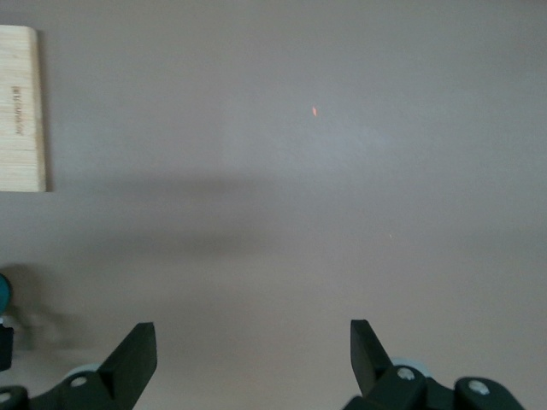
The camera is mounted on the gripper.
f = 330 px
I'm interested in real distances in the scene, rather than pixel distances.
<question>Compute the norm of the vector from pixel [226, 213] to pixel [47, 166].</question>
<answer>11.3 inches</answer>
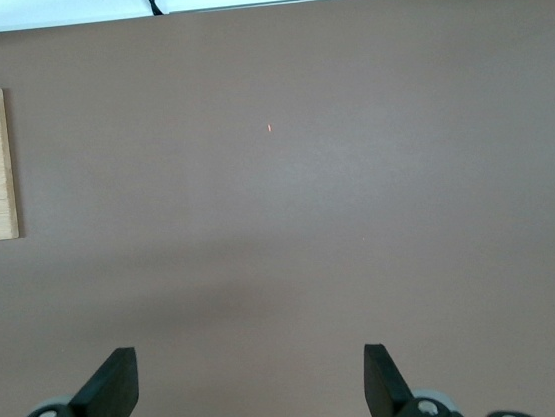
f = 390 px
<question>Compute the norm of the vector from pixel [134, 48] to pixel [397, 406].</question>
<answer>25.3 inches</answer>
